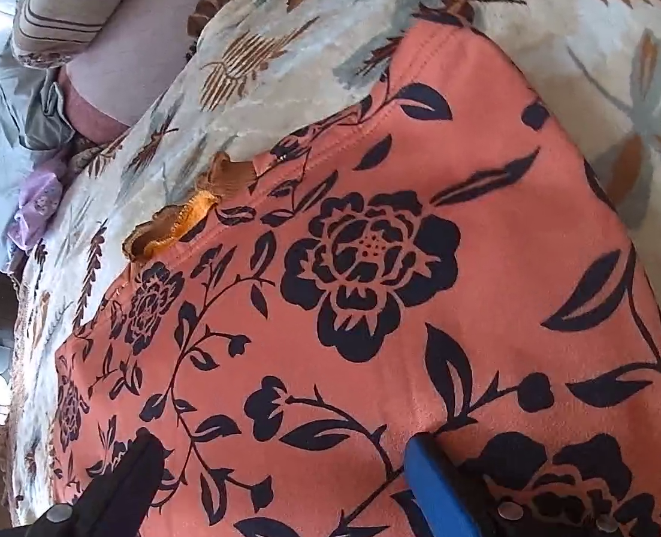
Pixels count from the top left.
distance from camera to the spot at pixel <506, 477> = 0.082 m
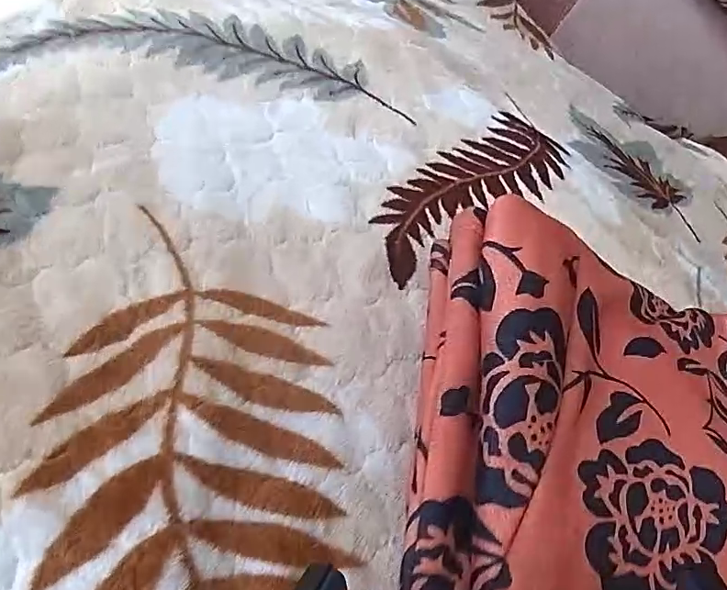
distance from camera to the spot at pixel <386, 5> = 0.401 m
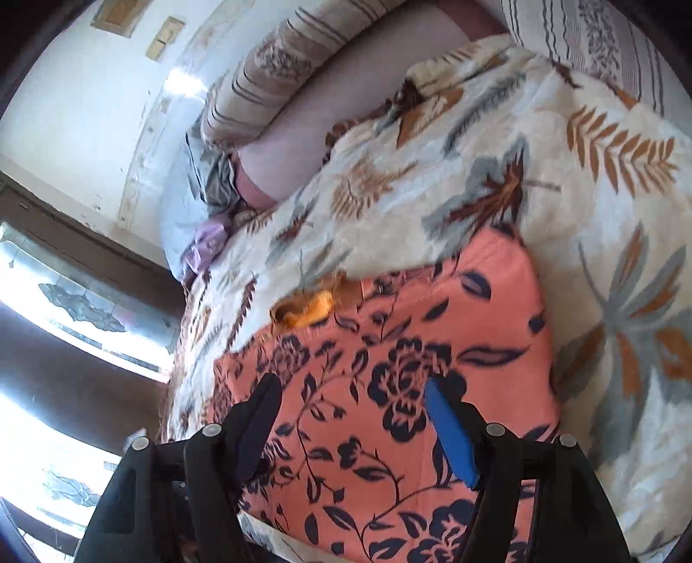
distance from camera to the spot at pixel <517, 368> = 0.129 m
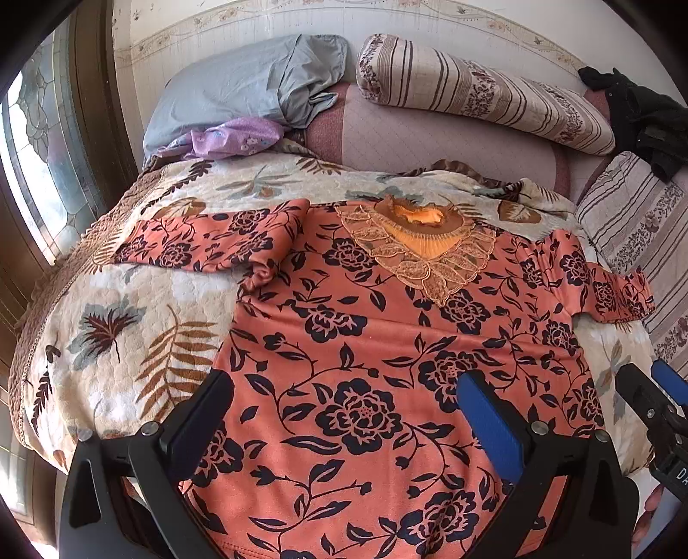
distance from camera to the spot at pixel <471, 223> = 0.426 m
